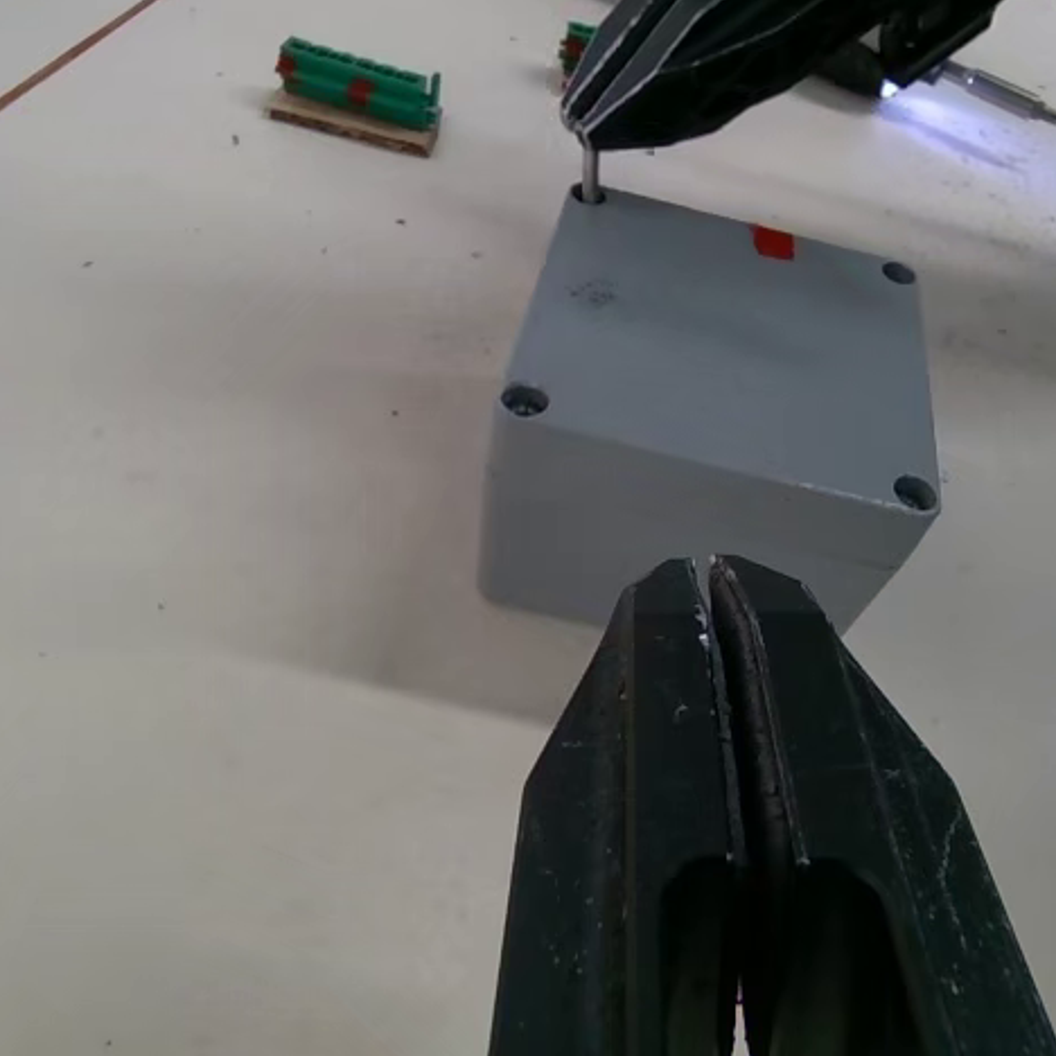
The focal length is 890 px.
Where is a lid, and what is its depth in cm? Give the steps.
Location: (734, 359)
Opposite edges: (536, 297), (928, 395)
Apparent size = √((928 − 536)² + (395 − 297)²) = 404 px
Actual size ≈ 7.5 cm
Distance from the camera = focal length × actual size / apparent size = 890 × 7.5 / 404 = 16.5 cm
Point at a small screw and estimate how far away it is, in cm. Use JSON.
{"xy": [594, 174], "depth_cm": 18.3}
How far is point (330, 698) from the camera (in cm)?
16.9
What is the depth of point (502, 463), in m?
0.15
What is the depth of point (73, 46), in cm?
27.8
